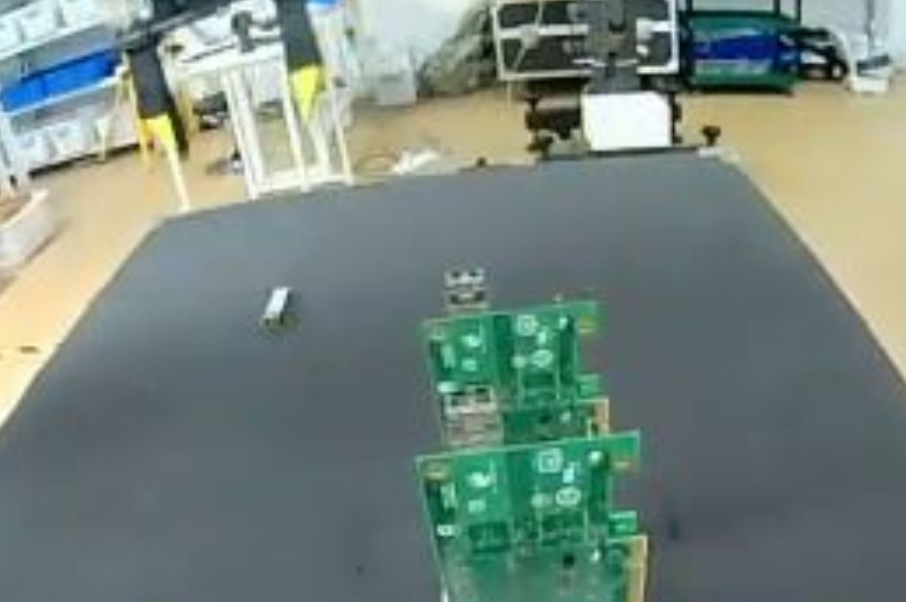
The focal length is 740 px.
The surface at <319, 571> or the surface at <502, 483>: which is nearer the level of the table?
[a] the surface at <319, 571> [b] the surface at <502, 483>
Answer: [a]
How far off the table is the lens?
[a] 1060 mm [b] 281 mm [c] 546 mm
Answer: [b]
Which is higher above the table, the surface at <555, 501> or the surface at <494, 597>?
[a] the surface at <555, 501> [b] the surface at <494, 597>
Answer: [a]
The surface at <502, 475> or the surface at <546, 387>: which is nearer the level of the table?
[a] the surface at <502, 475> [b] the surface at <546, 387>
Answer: [b]
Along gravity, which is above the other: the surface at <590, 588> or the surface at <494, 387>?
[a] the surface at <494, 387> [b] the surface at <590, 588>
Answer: [a]
